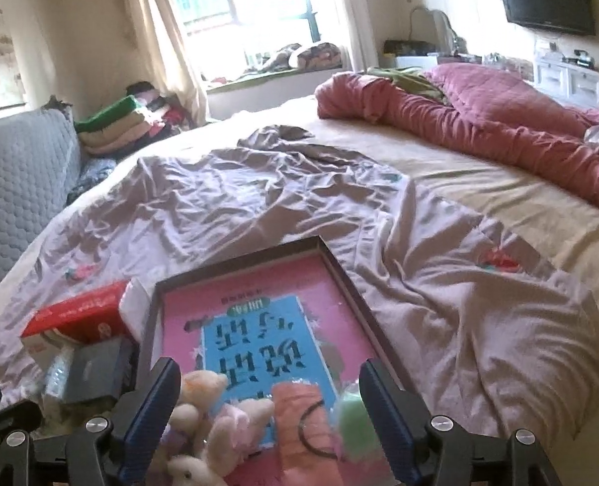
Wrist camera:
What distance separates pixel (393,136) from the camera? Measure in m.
0.853 metres or so.
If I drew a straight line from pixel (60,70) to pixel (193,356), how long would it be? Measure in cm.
I'd say 281.0 centimetres.
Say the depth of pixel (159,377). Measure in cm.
Roughly 9.1 centimetres from the viewpoint.
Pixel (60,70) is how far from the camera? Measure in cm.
The depth is 167.3 centimetres.
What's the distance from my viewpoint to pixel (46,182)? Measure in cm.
Looks like 100.9 centimetres.
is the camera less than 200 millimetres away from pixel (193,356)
No.
